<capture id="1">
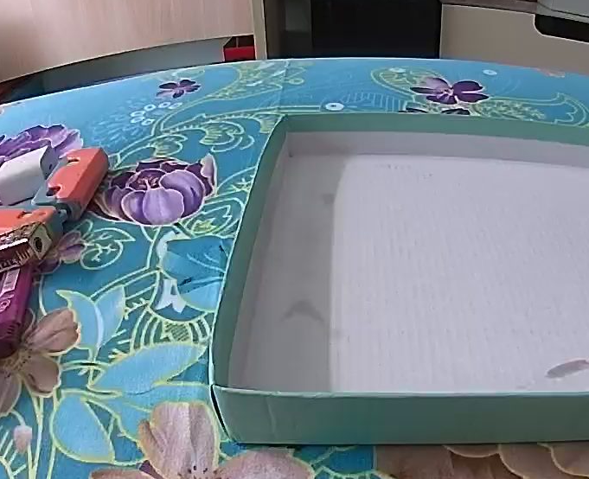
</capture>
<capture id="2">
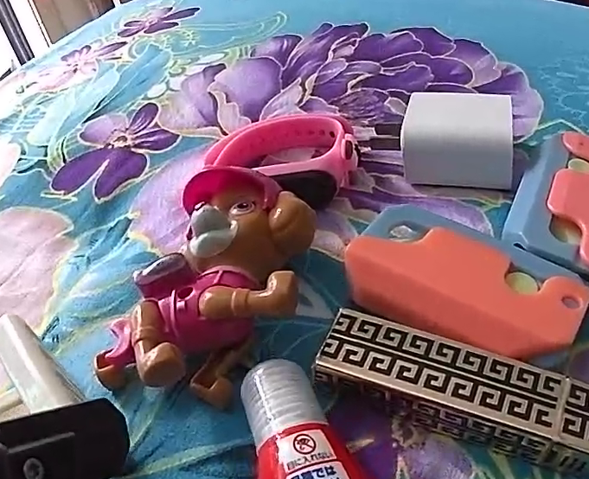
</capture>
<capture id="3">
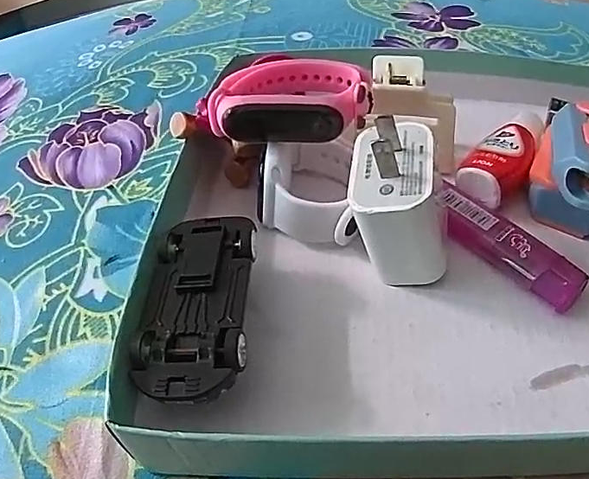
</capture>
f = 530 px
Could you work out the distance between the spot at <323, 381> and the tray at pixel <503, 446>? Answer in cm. approx 6.6 centimeters
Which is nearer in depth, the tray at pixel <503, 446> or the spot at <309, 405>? The tray at pixel <503, 446> sits closer.
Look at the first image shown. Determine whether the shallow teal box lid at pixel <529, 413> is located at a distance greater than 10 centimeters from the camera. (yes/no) Yes.
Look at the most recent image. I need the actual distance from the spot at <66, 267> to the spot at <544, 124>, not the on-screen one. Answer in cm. I'd say 25.9 centimeters.
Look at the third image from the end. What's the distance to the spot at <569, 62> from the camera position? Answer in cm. Somewhere near 133.3 centimeters.
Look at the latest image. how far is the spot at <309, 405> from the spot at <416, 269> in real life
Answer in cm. Around 6.1 centimeters, point to point.
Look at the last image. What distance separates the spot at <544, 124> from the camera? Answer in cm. It's roughly 27.5 centimeters from the lens.
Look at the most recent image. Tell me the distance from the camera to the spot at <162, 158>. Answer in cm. I'd say 27.6 centimeters.
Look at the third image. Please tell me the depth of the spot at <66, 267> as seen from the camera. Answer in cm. I'd estimate 22.1 centimeters.
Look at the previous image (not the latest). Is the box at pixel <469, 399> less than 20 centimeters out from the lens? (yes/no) Yes.
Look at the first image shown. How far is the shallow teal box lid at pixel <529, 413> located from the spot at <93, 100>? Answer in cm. Around 50.3 centimeters.
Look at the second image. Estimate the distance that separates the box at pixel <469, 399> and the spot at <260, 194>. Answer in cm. About 8.8 centimeters.
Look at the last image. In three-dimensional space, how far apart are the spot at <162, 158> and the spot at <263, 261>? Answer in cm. My estimate is 10.4 centimeters.
